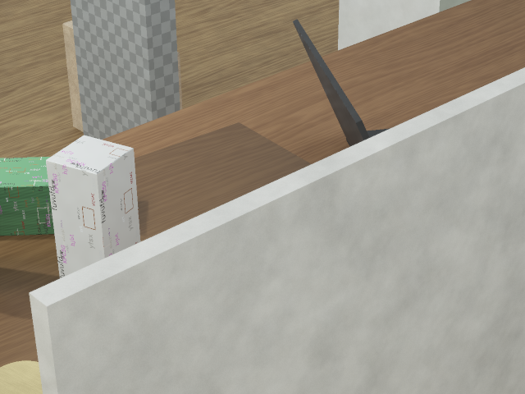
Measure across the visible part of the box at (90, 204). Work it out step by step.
True span ≈ 9.7 cm
Endpoints: (52, 209), (137, 199)
Span in pixels = √((137 − 52)² + (209 − 199)²) = 86 px
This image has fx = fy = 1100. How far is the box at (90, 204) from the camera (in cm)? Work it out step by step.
Distance = focal length × true span ÷ span in pixels = 1100 × 9.7 ÷ 86 = 124.1 cm
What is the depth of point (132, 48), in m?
2.68
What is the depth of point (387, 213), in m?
0.88
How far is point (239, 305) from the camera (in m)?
0.80
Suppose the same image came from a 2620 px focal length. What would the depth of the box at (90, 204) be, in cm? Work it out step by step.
Distance = focal length × true span ÷ span in pixels = 2620 × 9.7 ÷ 86 = 295.5 cm
